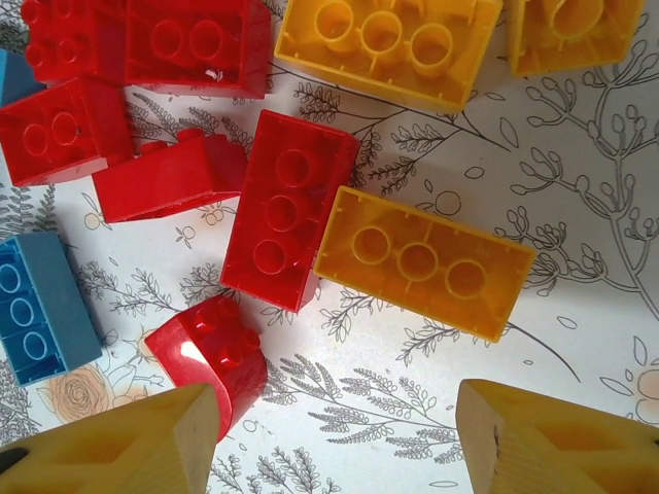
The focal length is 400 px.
If the rounded red lego at pixel [211, 355] stays put and the orange lego at pixel [424, 262] is nudged so they touch, which way is the orange lego at pixel [424, 262] nudged, right or left, as the camera sees it?
left
Would denying that the orange lego at pixel [424, 262] is to the left of the rounded red lego at pixel [211, 355] be a mistake?
no
